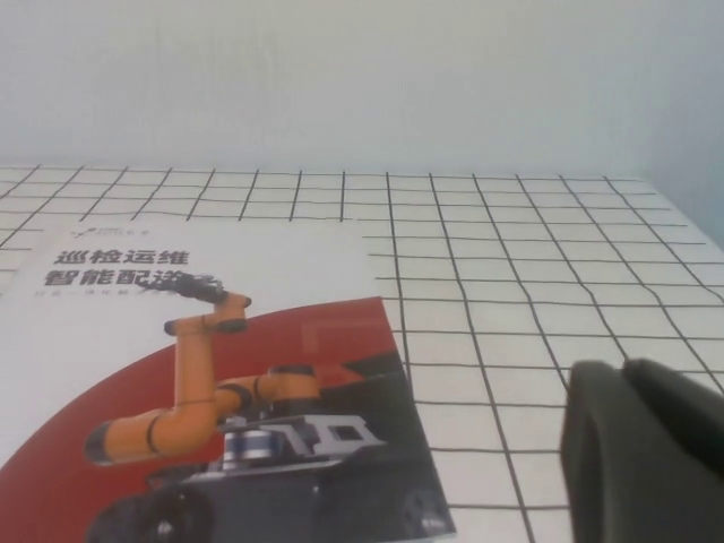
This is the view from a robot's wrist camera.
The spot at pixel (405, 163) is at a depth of 0.712 m.
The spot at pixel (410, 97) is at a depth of 0.673 m.
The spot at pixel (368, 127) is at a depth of 0.691 m.
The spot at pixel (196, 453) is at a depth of 0.303 m.
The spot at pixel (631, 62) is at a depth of 0.646 m.
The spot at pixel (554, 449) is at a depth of 0.350 m.
